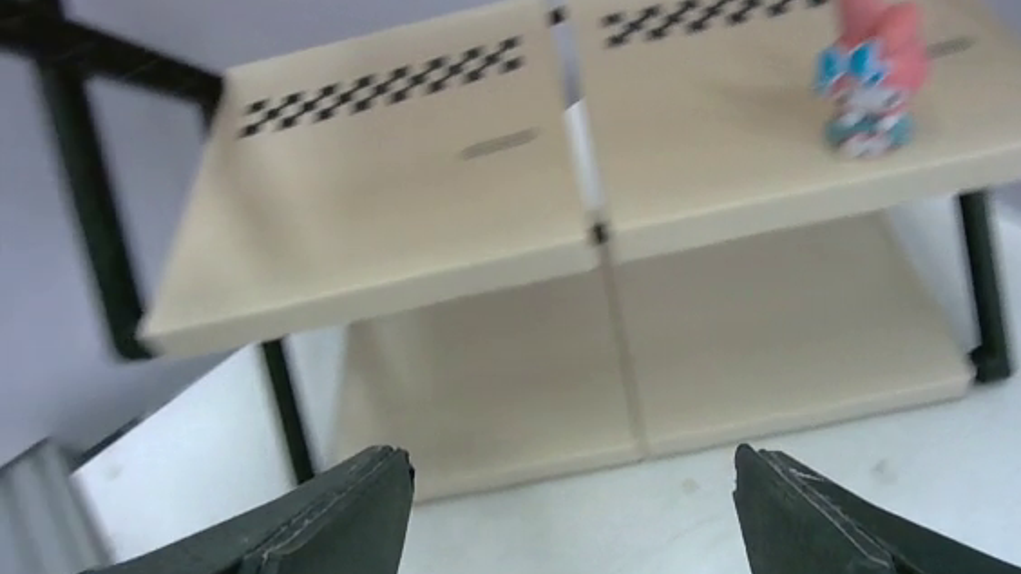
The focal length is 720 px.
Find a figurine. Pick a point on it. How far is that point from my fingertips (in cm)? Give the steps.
Where the fingertips would meet: pixel (561, 427), depth ≈ 14.9 cm
Figurine: pixel (875, 67), depth ≈ 29.8 cm
Forward = object depth − fingertip depth = 29.8 − 14.9 = 14.9 cm
Right of the fingertips ≈ 12.9 cm
Down from the fingertips ≈ -13.2 cm
Total distance = √(forward² + right² + down²) = √(14.9² + 12.9² + (-13.2)²) = 23.7 cm
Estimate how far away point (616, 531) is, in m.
0.475
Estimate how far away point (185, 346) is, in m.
0.353
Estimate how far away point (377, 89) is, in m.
0.428
